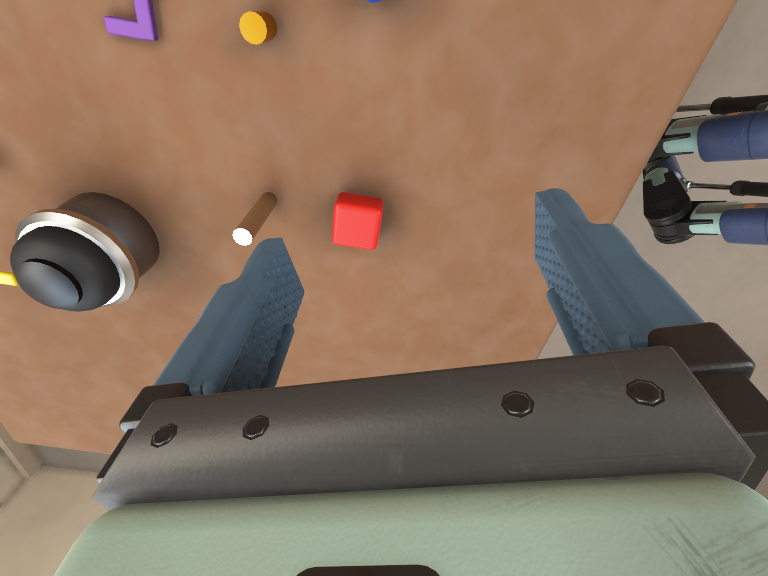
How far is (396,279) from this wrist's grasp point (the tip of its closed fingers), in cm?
32.9

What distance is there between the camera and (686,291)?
4.656ft

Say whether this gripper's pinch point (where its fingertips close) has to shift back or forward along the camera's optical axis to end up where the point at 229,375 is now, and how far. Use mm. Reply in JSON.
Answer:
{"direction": "back", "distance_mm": 48}

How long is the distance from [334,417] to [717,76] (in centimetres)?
142.2

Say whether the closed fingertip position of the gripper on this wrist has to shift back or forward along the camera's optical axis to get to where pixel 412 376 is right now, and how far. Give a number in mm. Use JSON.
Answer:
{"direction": "back", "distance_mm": 85}

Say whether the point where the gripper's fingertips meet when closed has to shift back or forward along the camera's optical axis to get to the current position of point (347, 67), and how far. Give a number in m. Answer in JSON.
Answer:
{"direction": "forward", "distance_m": 0.195}

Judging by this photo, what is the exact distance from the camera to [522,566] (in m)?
0.042

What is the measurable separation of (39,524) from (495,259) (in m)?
3.044

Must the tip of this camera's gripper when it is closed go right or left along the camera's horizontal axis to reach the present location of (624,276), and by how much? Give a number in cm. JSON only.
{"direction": "right", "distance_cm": 4.6}

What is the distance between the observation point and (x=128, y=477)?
64 mm

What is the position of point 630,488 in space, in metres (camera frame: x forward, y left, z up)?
(0.047, -0.030, -0.024)

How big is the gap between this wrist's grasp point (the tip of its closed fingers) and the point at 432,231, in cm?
29.5

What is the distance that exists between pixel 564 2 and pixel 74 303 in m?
0.526

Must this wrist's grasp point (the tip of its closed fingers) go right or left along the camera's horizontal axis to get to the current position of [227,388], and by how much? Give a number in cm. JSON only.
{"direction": "left", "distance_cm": 5.1}

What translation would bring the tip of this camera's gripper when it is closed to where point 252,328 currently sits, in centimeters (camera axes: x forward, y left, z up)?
(-3.3, 5.0, -2.9)

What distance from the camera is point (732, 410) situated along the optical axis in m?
0.061

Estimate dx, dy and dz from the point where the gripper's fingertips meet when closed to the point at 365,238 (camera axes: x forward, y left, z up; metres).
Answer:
(0.257, 0.029, 0.036)

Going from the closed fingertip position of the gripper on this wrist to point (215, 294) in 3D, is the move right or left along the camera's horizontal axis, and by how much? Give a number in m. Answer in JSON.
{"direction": "left", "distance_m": 0.064}

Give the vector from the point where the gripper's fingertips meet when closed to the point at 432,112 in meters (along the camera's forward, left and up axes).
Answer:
(0.214, -0.036, 0.149)

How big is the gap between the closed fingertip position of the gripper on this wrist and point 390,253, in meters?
0.308
